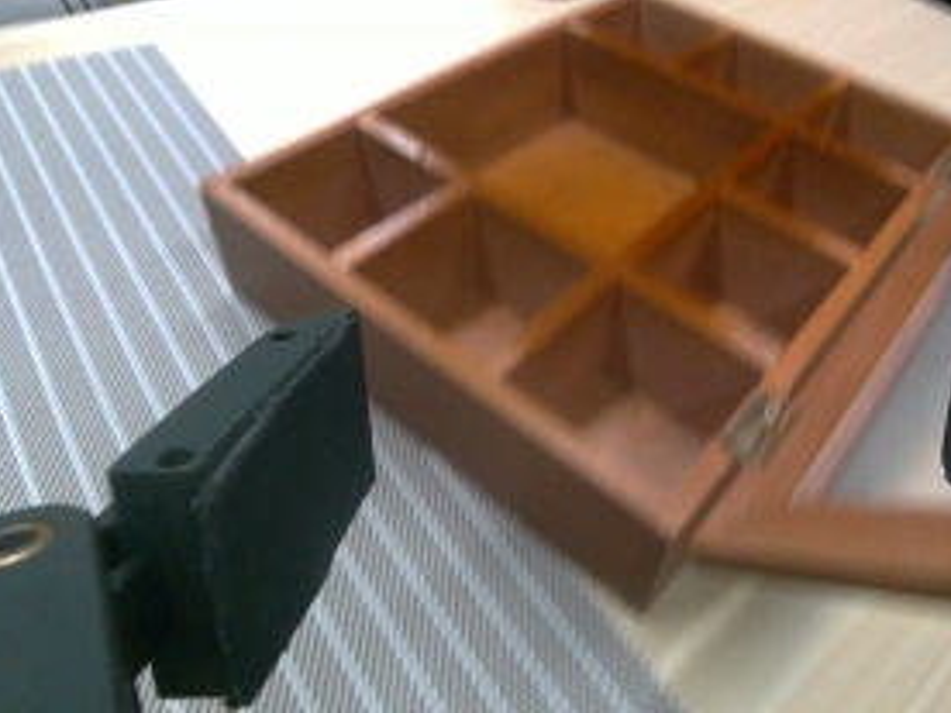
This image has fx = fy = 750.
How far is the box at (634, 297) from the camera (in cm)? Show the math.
Real span ≈ 23.7 cm
Edges: (257, 301), (939, 295)
Span in the image = sqrt((939 - 257)^2 + (301 - 295)^2) = 682 px
Depth = focal length * real span / span in the image = 750 * 23.7 / 682 = 26.1 cm
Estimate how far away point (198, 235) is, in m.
0.307
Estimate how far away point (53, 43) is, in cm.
40.5
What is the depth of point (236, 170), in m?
0.258
